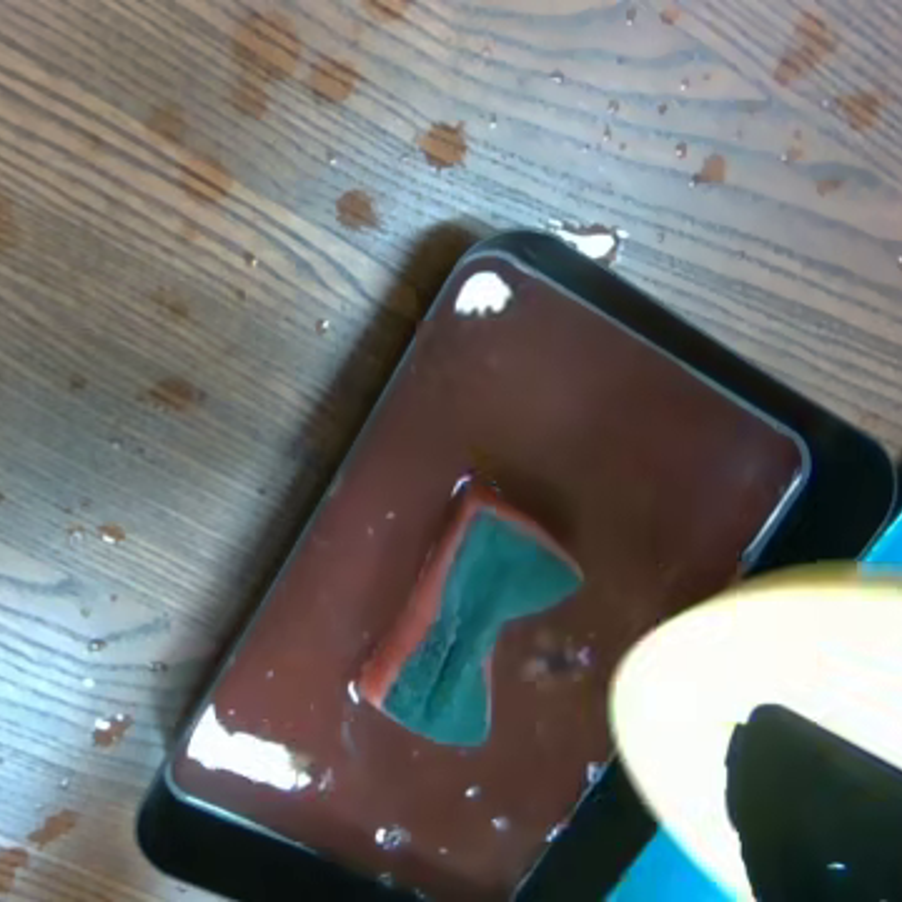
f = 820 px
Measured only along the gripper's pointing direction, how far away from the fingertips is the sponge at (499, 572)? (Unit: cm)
About 19.5 centimeters
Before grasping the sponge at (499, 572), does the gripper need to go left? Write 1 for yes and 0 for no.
0
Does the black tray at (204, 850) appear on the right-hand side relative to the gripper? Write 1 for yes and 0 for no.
0
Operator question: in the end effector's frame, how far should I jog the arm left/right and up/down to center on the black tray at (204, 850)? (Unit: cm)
Left by 5.5 centimeters / down by 21.7 centimeters
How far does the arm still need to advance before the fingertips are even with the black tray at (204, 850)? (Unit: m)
About 0.153 meters
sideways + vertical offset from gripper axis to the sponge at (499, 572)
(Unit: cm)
Right by 6.3 centimeters / down by 11.0 centimeters
